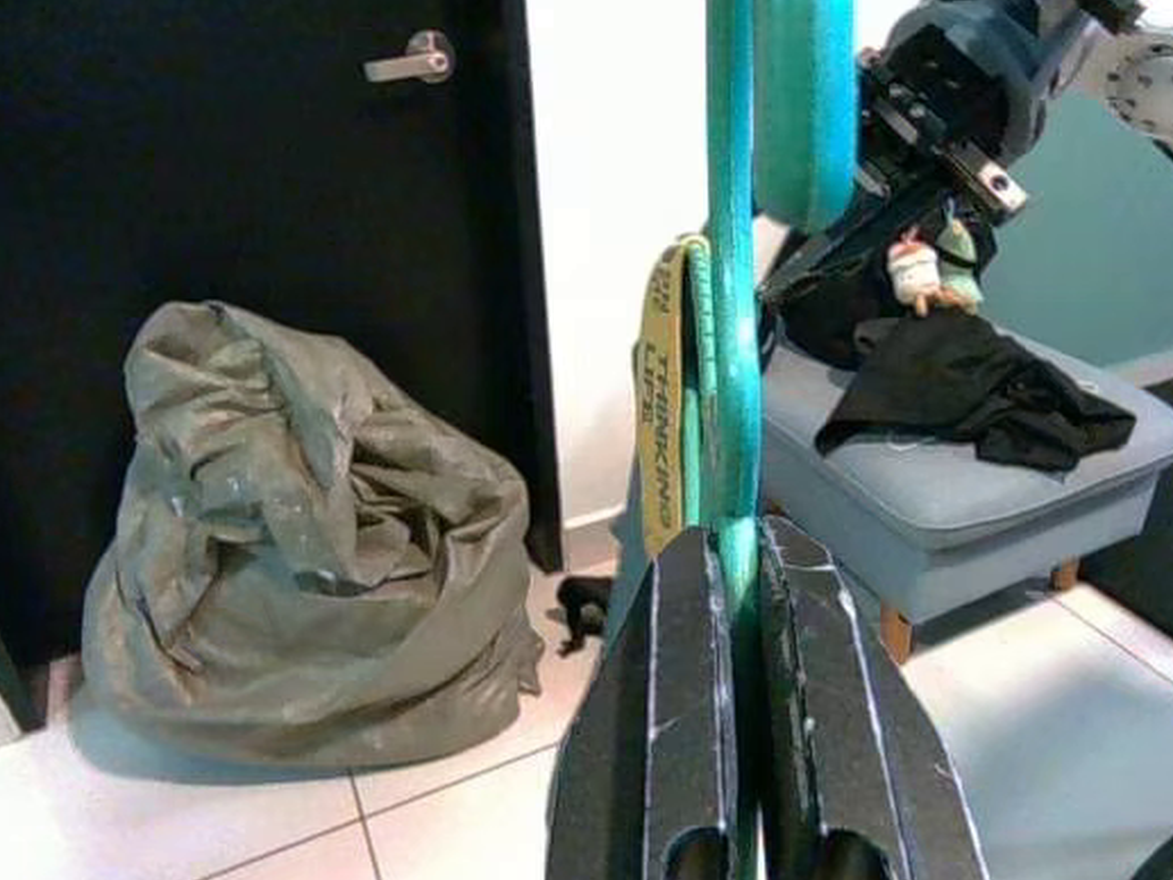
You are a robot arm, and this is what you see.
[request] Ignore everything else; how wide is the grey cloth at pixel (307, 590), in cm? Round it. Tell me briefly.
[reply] About 48 centimeters, judging by the image.
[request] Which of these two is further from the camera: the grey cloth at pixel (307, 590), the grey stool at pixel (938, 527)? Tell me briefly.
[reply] The grey stool is further.
